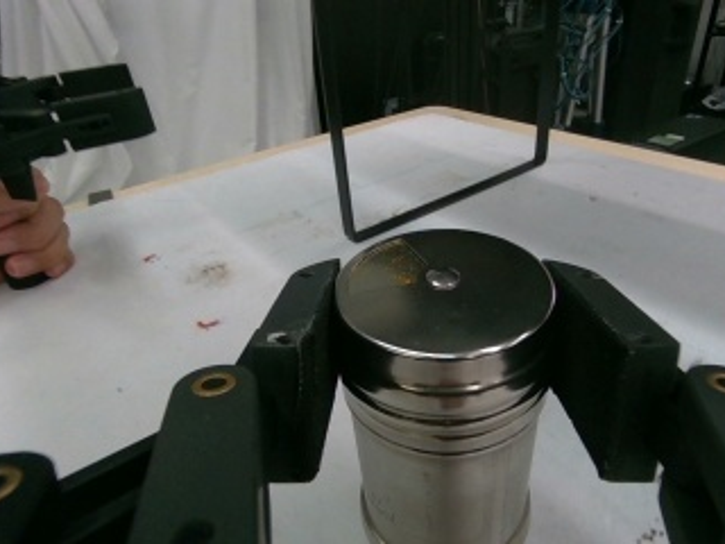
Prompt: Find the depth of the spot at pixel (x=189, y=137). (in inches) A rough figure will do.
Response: About 64 in

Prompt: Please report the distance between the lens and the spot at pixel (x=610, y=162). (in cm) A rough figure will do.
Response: About 40 cm

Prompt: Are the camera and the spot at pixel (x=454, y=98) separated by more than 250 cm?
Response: No

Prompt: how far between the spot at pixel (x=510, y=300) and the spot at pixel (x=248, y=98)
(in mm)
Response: About 1720 mm

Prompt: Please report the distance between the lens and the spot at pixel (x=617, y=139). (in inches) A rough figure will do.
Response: About 87 in

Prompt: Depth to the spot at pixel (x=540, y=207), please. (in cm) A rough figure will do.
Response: About 34 cm

